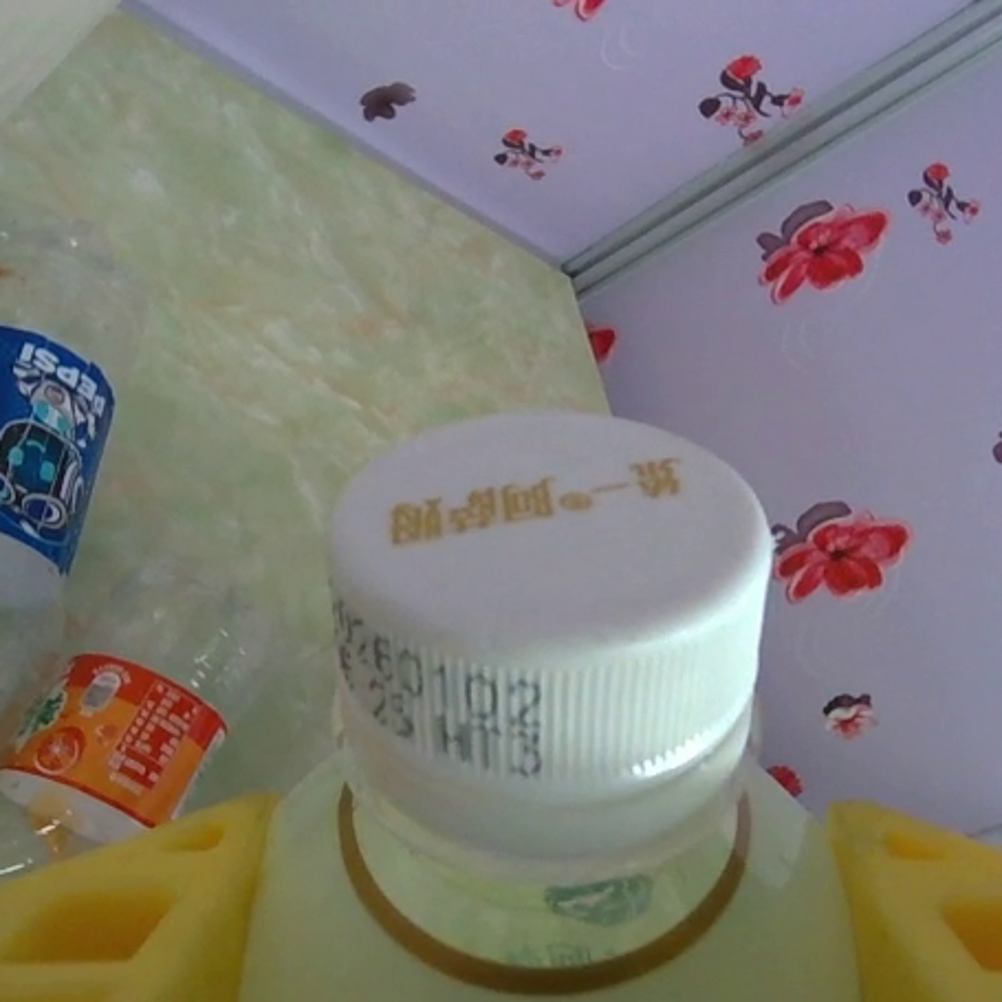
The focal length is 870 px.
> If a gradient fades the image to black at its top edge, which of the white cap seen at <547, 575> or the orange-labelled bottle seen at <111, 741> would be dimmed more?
the white cap
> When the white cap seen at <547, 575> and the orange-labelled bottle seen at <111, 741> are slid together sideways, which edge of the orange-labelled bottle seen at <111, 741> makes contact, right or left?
right
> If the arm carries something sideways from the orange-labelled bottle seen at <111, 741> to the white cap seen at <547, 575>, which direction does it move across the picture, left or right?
right
